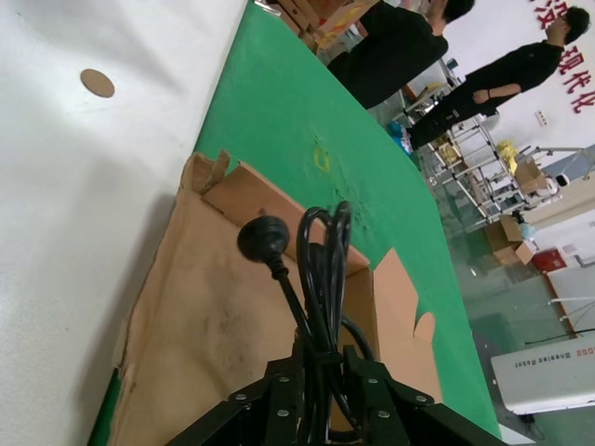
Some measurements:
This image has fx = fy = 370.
Which one is more distant from the lens: the point at [218, 263] or the point at [496, 253]? Answer: point at [496, 253]
The point at [196, 276] closer than 10 cm to the lens? Answer: No
Which is at a greater distance from the camera, the point at [481, 256] or the point at [165, 425]? Answer: point at [481, 256]
What's the depth of the point at [329, 83] in this frame? Answer in cm. A rough figure will do. Digits only. Answer: 68
Depth reading at the point at [342, 30]? Answer in cm. A rough figure will do. Digits only. Answer: 176
what is distance between the point at [196, 276] and the point at [165, 425]
Answer in cm. A rough figure will do. Digits only. Answer: 10
